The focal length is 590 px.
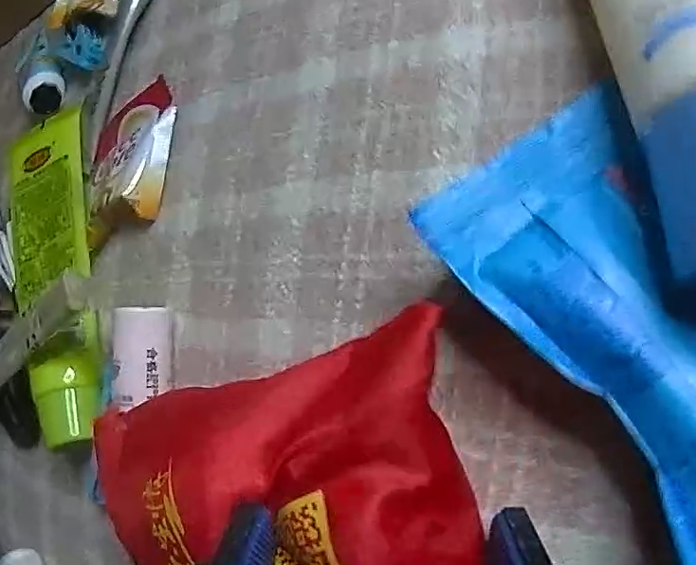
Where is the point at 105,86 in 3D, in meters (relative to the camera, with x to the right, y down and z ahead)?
(-0.109, -0.091, 0.239)

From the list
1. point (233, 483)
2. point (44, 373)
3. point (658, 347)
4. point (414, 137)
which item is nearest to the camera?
point (658, 347)

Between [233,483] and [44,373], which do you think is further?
[44,373]

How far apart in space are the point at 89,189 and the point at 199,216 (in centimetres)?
6.9

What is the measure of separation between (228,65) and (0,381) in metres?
0.168

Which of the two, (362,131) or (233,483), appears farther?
(362,131)

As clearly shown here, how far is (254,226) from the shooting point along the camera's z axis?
0.177 meters

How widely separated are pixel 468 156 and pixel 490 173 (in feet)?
0.068

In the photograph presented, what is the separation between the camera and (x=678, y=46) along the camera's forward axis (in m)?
0.083

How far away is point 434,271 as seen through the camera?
139 mm

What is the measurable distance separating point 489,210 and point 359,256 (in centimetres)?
4.5

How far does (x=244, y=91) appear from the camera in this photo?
0.620ft

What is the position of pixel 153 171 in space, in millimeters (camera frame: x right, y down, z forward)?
(-72, -43, 206)

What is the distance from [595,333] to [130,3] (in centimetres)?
24.2

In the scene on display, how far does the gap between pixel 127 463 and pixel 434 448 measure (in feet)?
0.274

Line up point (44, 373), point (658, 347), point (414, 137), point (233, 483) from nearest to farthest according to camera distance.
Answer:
point (658, 347)
point (233, 483)
point (414, 137)
point (44, 373)

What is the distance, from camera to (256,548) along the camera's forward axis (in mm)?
101

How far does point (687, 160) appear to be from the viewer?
0.272ft

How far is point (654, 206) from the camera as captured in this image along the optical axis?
106mm

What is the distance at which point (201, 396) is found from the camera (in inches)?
5.52

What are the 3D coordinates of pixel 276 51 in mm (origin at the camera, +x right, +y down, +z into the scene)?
(-24, -77, 183)

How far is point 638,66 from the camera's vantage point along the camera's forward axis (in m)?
0.089

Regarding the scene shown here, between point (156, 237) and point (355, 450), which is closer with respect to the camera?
point (355, 450)
